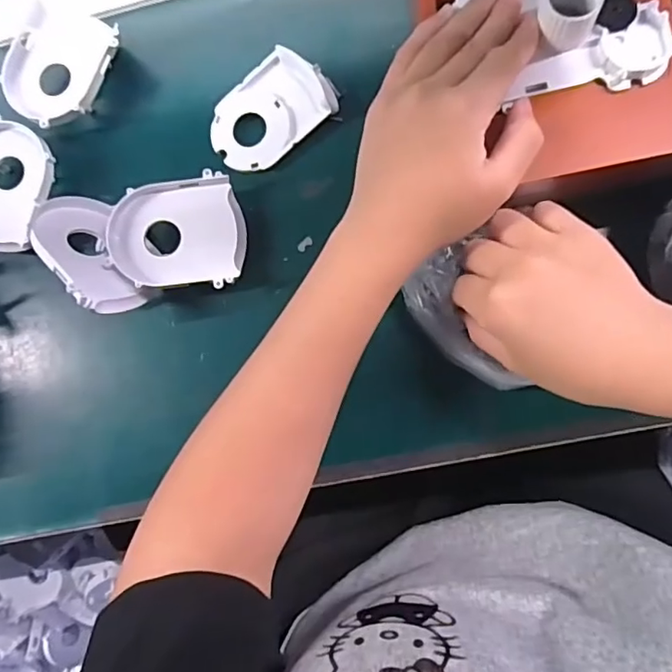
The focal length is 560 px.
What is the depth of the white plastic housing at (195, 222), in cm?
36.1
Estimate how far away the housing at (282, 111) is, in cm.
37.4
